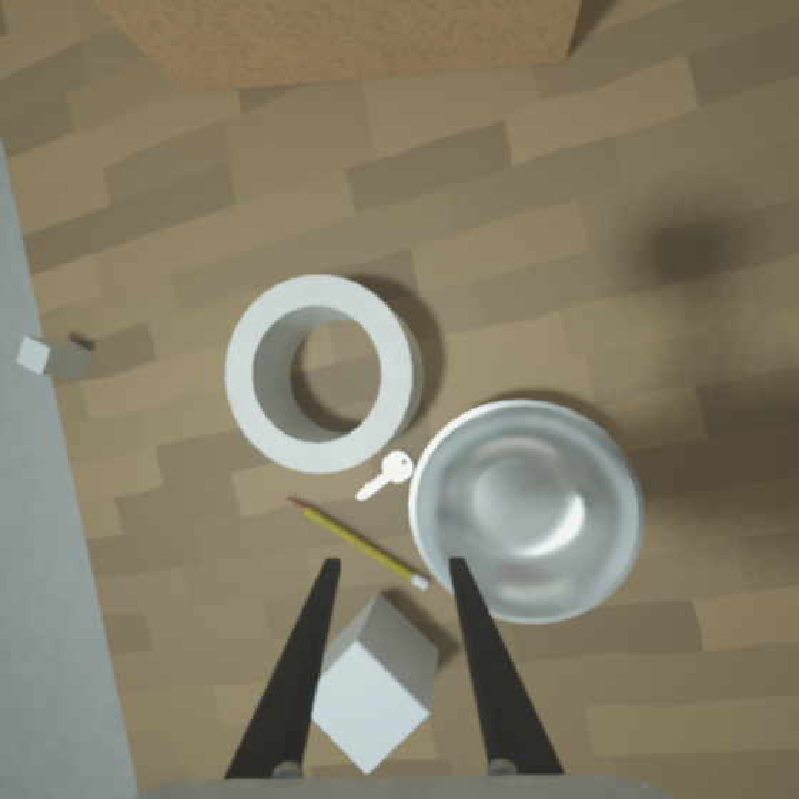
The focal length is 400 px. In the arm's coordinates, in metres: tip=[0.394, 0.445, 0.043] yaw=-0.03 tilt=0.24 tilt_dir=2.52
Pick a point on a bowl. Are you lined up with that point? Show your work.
Bowl: at (528, 510)
Going straight down, the gripper lands at: (424, 497)
Offset right in the picture ≈ 0.061 m
Offset up in the picture ≈ -0.009 m
Picture right, in the arm's axes = (cos(yaw), sin(yaw)) = (cos(-0.03), sin(-0.03)) = (1.000, -0.030)
Picture up, in the arm's axes = (-sin(yaw), cos(yaw)) = (0.030, 1.000)
Move = offset right × picture right + offset up × picture up = 0.061 × (1.000, -0.030) + (-0.009) × (0.030, 1.000) = (0.061, -0.011) m
Goal = tip + move = (0.394, 0.445) + (0.061, -0.011) = (0.455, 0.434) m
Length of the move = √(0.061² + (-0.011)²) = 0.062 m
Lined up (within 0.02 m)? 0.062 ≥ 0.02, so no
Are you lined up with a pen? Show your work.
Pen: at (361, 544)
Going straight down, the gripper lands at: (424, 497)
Offset right in the picture ≈ -0.043 m
Offset up in the picture ≈ -0.037 m
Picture right, in the arm's axes = (cos(yaw), sin(yaw)) = (cos(-0.03), sin(-0.03)) = (1.000, -0.030)
Picture up, in the arm's axes = (-sin(yaw), cos(yaw)) = (0.030, 1.000)
Move = offset right × picture right + offset up × picture up = -0.043 × (1.000, -0.030) + (-0.037) × (0.030, 1.000) = (-0.044, -0.036) m
Goal = tip + move = (0.394, 0.445) + (-0.044, -0.036) = (0.350, 0.409) m
Length of the move = √((-0.044)² + (-0.036)²) = 0.057 m
Lined up (within 0.02 m)? 0.057 ≥ 0.02, so no
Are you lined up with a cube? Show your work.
Cube: at (375, 684)
Going straight down, the gripper lands at: (424, 497)
Offset right in the picture ≈ -0.022 m
Offset up in the picture ≈ -0.094 m
Picture right, in the arm's axes = (cos(yaw), sin(yaw)) = (cos(-0.03), sin(-0.03)) = (1.000, -0.030)
Picture up, in the arm's axes = (-sin(yaw), cos(yaw)) = (0.030, 1.000)
Move = offset right × picture right + offset up × picture up = -0.022 × (1.000, -0.030) + (-0.094) × (0.030, 1.000) = (-0.025, -0.093) m
Goal = tip + move = (0.394, 0.445) + (-0.025, -0.093) = (0.369, 0.352) m
Length of the move = √((-0.025)² + (-0.093)²) = 0.096 m
Lined up (within 0.02 m)? 0.096 ≥ 0.02, so no
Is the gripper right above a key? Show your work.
Key: at (391, 472)
Going straight down, the gripper lands at: (424, 497)
Offset right in the picture ≈ -0.024 m
Offset up in the picture ≈ 0.010 m
Picture right, in the arm's axes = (cos(yaw), sin(yaw)) = (cos(-0.03), sin(-0.03)) = (1.000, -0.030)
Picture up, in the arm's axes = (-sin(yaw), cos(yaw)) = (0.030, 1.000)
Move = offset right × picture right + offset up × picture up = -0.024 × (1.000, -0.030) + 0.010 × (0.030, 1.000) = (-0.024, 0.011) m
Goal = tip + move = (0.394, 0.445) + (-0.024, 0.011) = (0.370, 0.456) m
Length of the move = √((-0.024)² + 0.011²) = 0.026 m
Lined up (within 0.02 m)? 0.026 ≥ 0.02, so no
